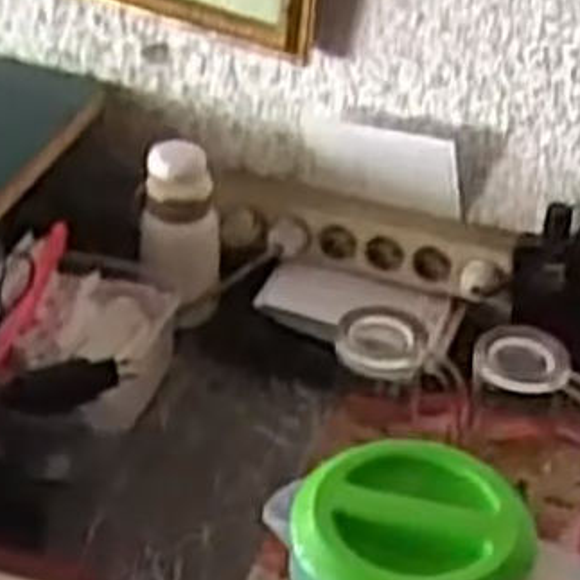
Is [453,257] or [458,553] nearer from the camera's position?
[458,553]

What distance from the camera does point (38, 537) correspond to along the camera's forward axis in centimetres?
103.8

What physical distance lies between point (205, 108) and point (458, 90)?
0.25 m

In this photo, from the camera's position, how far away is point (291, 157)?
4.010 feet

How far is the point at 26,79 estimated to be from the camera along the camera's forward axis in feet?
4.20

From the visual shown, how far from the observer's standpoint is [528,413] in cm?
105.5

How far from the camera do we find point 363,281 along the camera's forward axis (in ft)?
3.91

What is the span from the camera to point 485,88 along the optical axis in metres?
1.11

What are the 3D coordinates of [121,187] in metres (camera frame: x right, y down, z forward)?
(-0.164, -0.100, 1.283)

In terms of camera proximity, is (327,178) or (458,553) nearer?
(458,553)

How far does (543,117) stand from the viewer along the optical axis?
1.10 metres

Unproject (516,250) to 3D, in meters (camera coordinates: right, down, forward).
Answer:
(0.196, -0.034, 1.124)

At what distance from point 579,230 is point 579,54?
15.6 cm

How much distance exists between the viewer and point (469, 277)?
3.728ft

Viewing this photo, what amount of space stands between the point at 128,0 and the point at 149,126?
0.13 metres

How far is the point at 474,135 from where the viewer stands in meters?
1.13

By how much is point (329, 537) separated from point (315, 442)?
1.419 feet

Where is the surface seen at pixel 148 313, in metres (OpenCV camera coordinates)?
(-0.120, 0.020, 1.124)

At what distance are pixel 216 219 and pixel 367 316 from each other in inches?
7.52

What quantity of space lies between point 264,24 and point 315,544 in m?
0.57
